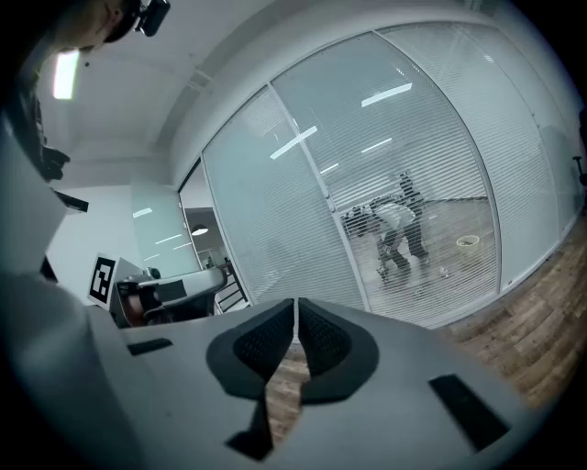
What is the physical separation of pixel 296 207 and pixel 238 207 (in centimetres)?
61.8

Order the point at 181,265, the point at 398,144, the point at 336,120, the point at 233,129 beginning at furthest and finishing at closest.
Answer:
the point at 181,265, the point at 233,129, the point at 336,120, the point at 398,144

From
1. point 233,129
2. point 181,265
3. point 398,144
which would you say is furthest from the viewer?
point 181,265

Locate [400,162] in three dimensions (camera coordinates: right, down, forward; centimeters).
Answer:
(64.9, -42.9, 67.2)

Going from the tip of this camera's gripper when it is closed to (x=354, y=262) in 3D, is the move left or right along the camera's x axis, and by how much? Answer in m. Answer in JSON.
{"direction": "right", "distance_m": 0.411}

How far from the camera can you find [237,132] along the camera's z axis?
116.9 cm

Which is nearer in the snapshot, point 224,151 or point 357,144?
point 357,144

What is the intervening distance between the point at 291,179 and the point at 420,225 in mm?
938

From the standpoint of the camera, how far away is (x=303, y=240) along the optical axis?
3.461 feet

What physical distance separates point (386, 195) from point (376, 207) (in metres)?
0.102

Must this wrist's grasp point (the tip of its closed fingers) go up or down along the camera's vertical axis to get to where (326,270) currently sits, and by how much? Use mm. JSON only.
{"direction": "down", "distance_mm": 228}

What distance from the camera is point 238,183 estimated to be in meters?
1.241

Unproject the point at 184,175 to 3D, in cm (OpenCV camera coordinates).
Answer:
(-168.2, -88.1, 171.7)

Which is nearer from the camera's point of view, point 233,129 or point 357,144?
point 357,144

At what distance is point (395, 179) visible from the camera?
70.5cm

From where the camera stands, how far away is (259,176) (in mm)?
1135

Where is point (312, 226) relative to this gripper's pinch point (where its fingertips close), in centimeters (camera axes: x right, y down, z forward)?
(13.9, -10.3, 89.8)

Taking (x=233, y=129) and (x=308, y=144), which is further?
(x=233, y=129)

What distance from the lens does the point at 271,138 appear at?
3.360 ft

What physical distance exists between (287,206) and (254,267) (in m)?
0.706

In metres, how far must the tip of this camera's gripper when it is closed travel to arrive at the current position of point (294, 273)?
1.069

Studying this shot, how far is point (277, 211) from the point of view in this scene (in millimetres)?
1110

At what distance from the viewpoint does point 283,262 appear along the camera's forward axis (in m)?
1.166

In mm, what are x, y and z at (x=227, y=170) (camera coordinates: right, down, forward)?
(-700, -655, 1290)

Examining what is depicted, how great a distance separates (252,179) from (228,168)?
0.370m

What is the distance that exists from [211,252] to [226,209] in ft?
7.519

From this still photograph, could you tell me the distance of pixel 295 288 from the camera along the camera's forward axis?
3.818ft
